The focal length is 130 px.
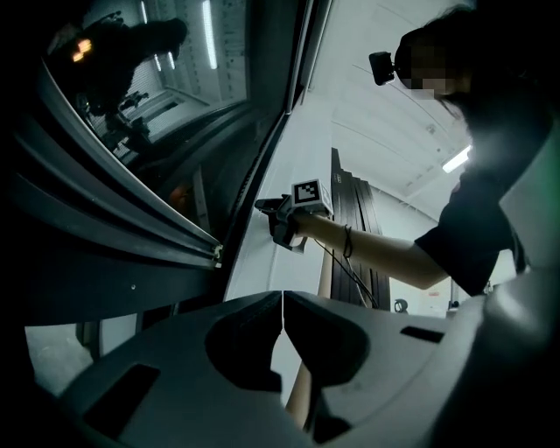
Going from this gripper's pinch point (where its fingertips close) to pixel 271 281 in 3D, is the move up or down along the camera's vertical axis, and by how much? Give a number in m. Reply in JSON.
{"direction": "down", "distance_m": 0.104}

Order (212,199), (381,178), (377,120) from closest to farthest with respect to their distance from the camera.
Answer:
(212,199) → (377,120) → (381,178)

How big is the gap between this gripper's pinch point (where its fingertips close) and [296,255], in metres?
0.28

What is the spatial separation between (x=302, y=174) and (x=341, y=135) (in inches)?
62.98

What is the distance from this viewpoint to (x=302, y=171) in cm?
49.6

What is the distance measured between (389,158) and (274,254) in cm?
228.3

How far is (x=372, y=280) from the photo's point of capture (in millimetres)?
559

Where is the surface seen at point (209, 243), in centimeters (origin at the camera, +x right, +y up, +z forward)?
(-14.5, -3.9, 24.8)

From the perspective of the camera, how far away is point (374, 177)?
192.2 cm

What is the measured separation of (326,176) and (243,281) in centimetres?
48.7

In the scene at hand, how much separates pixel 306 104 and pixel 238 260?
1.09 metres

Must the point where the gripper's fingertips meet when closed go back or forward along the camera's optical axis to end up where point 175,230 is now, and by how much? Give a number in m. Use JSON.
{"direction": "forward", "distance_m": 0.029}

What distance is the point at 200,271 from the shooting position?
242 millimetres

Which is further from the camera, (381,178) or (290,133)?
(381,178)

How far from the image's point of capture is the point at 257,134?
1.193ft

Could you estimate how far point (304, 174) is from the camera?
493mm

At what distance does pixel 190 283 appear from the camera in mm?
205

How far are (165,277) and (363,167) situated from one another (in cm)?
246.3

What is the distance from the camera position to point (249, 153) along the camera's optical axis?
1.150 ft

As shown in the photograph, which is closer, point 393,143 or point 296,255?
point 296,255

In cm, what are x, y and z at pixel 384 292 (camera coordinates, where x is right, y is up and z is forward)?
(54.5, -36.0, 54.5)

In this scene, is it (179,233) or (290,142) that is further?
(290,142)

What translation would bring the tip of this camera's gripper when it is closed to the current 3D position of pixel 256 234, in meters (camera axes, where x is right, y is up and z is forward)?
(-0.079, 0.023, 0.275)

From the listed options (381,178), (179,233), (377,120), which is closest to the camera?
(179,233)

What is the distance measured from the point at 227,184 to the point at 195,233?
0.14 m

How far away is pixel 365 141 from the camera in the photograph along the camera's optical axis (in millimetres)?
1449

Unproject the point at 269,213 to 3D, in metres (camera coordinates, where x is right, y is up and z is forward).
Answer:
(-0.029, 0.028, 0.341)
